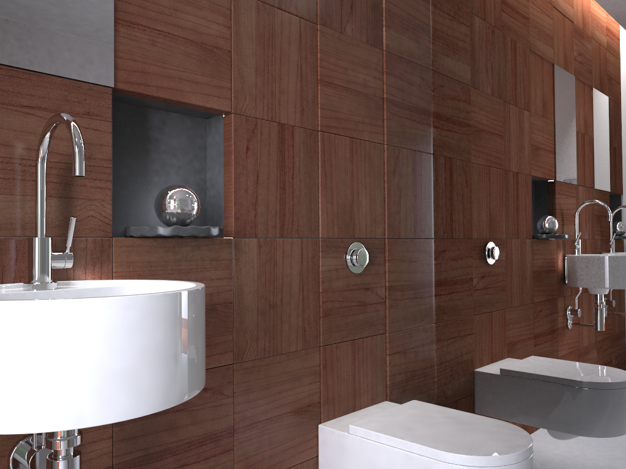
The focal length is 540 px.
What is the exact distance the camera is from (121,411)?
0.72m

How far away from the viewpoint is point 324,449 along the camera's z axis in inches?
61.2

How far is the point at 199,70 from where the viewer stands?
1311 mm

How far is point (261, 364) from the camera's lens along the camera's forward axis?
4.70 ft

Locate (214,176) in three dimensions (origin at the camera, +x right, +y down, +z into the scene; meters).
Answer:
(-0.26, -0.15, 1.43)

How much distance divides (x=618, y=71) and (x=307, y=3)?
94cm

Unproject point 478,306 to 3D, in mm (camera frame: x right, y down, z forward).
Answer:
(581, 252, 1903)

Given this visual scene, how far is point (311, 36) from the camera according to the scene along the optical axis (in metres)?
1.59

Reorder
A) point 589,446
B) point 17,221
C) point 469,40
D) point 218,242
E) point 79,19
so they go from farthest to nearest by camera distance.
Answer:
point 469,40 → point 589,446 → point 218,242 → point 79,19 → point 17,221

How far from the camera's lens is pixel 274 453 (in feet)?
4.78

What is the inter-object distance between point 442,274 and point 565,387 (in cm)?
55

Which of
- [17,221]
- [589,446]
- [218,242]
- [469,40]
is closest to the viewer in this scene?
[17,221]

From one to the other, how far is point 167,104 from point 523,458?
1.21m

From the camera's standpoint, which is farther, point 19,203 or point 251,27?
point 251,27

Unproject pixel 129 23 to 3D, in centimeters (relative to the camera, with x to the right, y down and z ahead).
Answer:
(-40, -46, 118)

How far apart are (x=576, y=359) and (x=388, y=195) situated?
78 cm

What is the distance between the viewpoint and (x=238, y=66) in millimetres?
1394

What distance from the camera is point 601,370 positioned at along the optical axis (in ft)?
5.33

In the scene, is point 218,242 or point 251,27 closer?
point 218,242

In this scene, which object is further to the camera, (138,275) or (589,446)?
(589,446)

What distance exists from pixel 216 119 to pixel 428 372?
46.8 inches

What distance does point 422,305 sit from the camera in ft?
6.43

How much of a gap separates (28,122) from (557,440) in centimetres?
171
